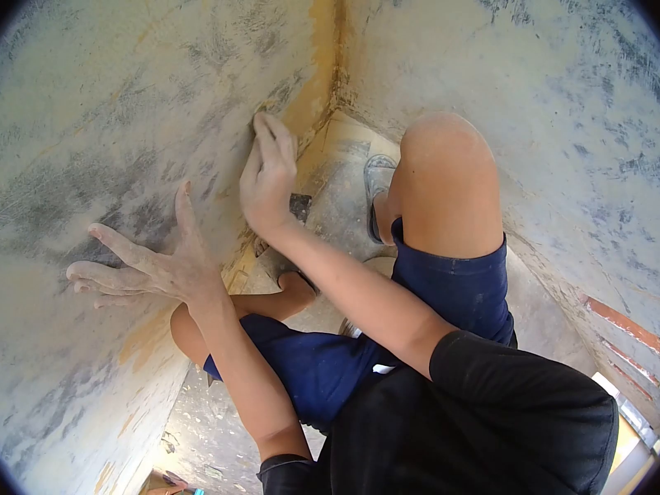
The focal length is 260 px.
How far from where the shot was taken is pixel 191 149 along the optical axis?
214mm

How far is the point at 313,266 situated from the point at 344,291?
0.176ft

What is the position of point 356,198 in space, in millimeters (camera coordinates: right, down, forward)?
(85, -154, 789)

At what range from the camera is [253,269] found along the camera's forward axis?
0.838m

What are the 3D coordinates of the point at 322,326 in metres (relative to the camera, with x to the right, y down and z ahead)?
(-0.027, 0.288, 0.894)

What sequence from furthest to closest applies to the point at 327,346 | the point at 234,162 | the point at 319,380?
the point at 327,346 > the point at 319,380 > the point at 234,162

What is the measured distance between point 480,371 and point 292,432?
282 mm

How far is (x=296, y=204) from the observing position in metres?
0.770

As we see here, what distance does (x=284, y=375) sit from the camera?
14.32 inches

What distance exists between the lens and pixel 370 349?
1.362 ft

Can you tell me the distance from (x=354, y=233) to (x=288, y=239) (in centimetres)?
50.3

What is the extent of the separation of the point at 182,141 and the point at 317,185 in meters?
0.599

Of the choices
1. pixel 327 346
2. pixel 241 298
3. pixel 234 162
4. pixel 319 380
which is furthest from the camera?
pixel 241 298

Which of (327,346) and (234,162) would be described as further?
(327,346)

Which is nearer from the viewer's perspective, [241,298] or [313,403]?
[313,403]

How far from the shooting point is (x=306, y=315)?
2.838 feet

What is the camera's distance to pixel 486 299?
27.2 cm

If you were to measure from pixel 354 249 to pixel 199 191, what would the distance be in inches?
23.50

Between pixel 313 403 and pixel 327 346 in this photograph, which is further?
pixel 327 346

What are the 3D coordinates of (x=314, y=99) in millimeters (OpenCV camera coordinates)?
(-32, -317, 478)

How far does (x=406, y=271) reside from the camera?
33.5 centimetres

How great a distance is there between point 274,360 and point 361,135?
26.48 inches

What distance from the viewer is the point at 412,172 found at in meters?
0.239
